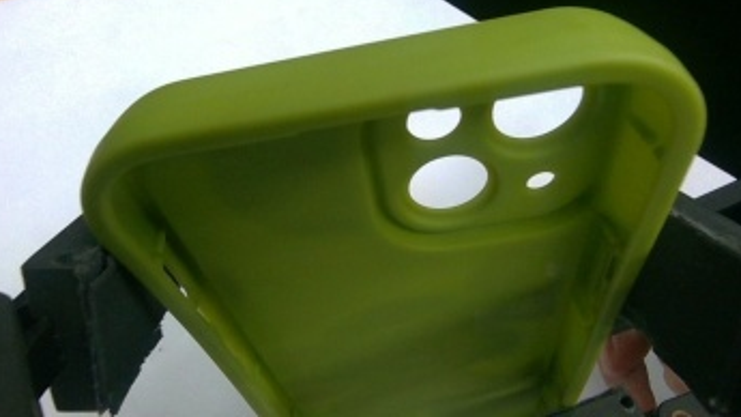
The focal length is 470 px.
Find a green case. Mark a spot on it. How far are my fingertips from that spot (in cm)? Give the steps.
Where the fingertips would meet: at (385, 190), depth ≈ 11.4 cm
Green case: at (374, 299), depth ≈ 8.9 cm
Forward = object depth − fingertip depth = 8.9 − 11.4 = -2.5 cm
Right of the fingertips ≈ -0.4 cm
Down from the fingertips ≈ 1.9 cm
Straight-line distance = √(forward² + right² + down²) = √((-2.5)² + (-0.4)² + 1.9²) = 3.2 cm
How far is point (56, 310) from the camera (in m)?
0.065
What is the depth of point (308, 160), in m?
0.069
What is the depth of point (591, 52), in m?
0.056
